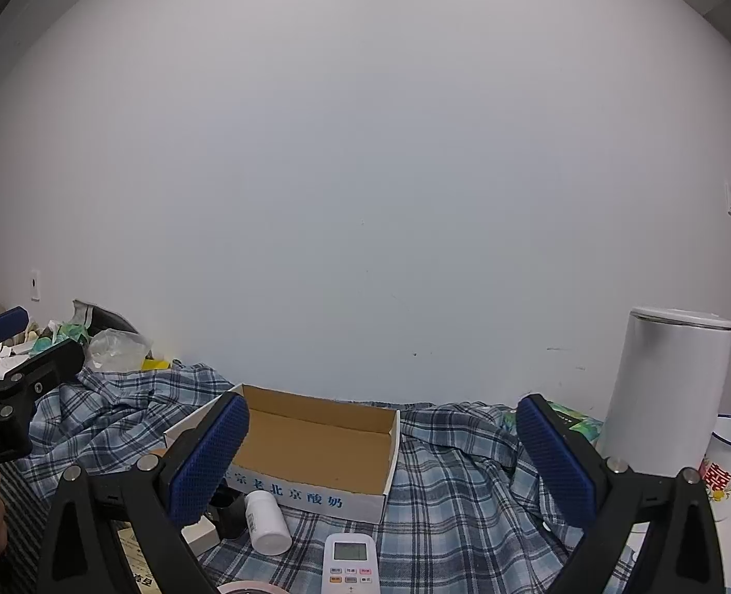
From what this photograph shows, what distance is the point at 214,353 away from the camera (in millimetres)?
541

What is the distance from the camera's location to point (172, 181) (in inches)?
20.28

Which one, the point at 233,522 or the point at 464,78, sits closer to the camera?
the point at 233,522

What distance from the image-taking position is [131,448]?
0.922ft

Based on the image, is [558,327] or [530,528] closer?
[530,528]

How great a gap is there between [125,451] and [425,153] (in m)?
0.608

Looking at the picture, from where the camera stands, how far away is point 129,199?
1.729 feet

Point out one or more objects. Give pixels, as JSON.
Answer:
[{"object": "white remote", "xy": [351, 583]}]

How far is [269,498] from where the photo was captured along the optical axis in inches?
8.93

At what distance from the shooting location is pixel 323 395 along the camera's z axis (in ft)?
1.734

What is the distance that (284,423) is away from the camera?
1.360ft

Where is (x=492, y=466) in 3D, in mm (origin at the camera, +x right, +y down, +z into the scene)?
(140, 189, 298)

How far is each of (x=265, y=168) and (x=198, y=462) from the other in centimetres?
52.2

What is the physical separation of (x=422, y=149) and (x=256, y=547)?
1.814 ft

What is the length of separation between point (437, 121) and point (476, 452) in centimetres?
49.7

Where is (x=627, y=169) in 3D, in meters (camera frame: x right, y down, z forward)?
(0.518, -0.260, 0.435)

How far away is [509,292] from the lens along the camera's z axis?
0.488 metres
